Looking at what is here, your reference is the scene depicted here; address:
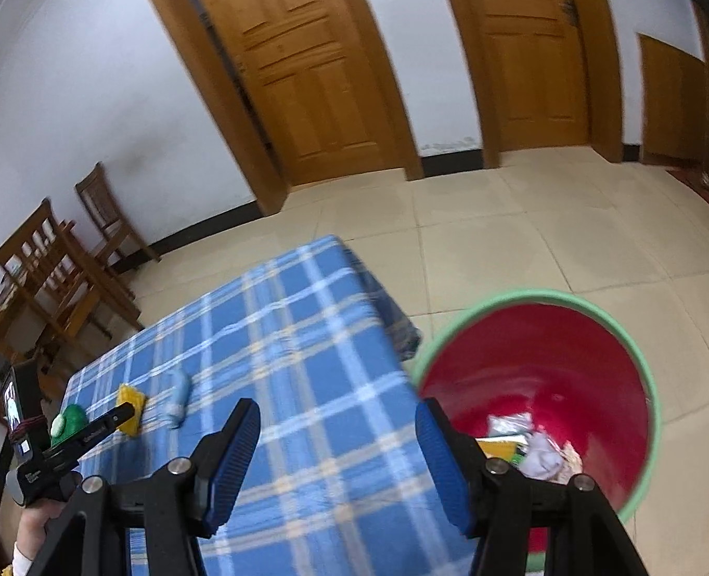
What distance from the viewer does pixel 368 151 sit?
184.0cm

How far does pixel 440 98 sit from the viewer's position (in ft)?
4.491

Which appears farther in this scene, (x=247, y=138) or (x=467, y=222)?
(x=247, y=138)

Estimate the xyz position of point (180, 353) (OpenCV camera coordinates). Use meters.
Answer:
(-0.219, 0.079, 0.354)

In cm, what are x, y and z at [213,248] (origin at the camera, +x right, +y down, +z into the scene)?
(-89.0, -26.8, 189.1)

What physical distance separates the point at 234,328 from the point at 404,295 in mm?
812

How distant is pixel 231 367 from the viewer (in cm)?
30.9

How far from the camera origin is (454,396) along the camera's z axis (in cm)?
35.7

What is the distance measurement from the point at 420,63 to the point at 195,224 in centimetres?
171.7

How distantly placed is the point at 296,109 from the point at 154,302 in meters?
1.472

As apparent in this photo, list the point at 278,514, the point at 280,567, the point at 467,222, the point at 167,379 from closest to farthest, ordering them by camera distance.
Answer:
the point at 280,567
the point at 278,514
the point at 167,379
the point at 467,222

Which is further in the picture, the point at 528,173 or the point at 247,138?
the point at 247,138

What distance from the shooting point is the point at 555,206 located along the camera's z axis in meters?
1.220

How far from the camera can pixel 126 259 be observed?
2.164 m

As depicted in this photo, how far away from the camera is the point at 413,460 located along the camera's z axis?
0.631 feet

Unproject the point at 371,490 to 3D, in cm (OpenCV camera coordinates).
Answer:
(1.3, 13.6, 18.5)

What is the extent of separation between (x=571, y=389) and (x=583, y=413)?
42 mm

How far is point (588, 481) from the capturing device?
5.9cm

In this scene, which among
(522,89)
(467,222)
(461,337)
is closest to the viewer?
(461,337)

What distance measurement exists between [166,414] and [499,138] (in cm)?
185.1

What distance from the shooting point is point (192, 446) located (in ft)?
0.815

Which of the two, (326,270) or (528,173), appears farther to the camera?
(528,173)

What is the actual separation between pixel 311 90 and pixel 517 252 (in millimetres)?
1432
